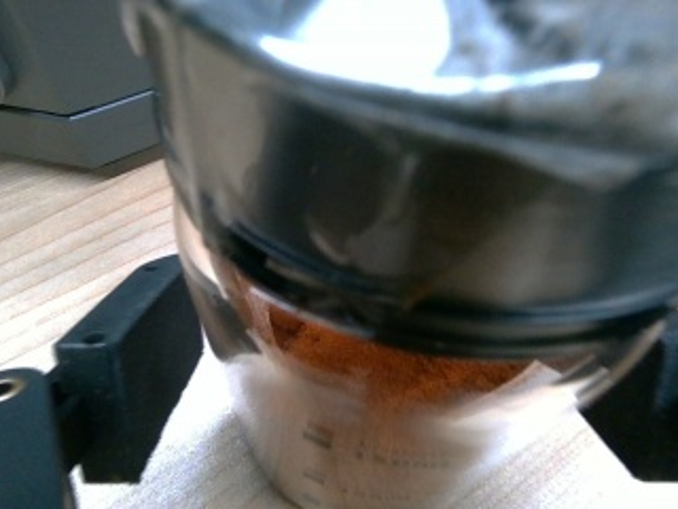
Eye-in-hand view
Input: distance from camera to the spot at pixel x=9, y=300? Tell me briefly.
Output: Depth: 16.7 cm.
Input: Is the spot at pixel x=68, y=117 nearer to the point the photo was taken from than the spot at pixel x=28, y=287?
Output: No
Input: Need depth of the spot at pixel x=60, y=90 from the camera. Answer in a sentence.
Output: The spot at pixel x=60, y=90 sits about 19.3 cm away.
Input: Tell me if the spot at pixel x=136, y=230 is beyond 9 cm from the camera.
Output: Yes
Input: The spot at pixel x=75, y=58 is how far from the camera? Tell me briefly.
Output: 19.2 cm.
